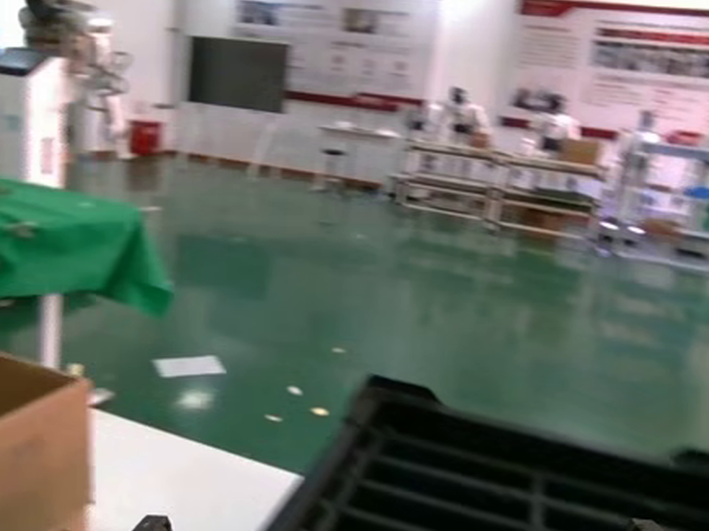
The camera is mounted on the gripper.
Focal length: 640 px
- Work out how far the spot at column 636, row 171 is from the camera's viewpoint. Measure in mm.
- Close to 5760 millimeters.
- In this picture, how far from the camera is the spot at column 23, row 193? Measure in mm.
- 2057 millimeters.
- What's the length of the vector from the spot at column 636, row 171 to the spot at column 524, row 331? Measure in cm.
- About 293.8 centimeters, straight-line.
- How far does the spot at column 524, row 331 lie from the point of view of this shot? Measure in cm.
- The depth is 362.5 centimeters.
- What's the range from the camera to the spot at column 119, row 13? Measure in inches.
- Its depth is about 308.1 inches.
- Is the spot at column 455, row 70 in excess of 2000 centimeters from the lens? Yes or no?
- no
